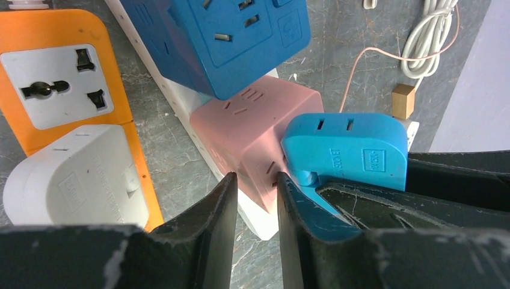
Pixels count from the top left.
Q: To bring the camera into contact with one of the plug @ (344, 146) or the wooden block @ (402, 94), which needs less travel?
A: the plug
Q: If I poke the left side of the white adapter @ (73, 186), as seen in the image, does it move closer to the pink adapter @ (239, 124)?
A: yes
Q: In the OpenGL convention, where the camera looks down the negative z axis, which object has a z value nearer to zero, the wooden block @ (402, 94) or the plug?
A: the plug
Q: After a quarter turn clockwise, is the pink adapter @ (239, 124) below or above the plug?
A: above
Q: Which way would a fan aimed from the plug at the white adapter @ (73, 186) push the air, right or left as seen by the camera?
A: left
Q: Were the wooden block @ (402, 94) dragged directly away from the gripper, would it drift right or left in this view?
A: right
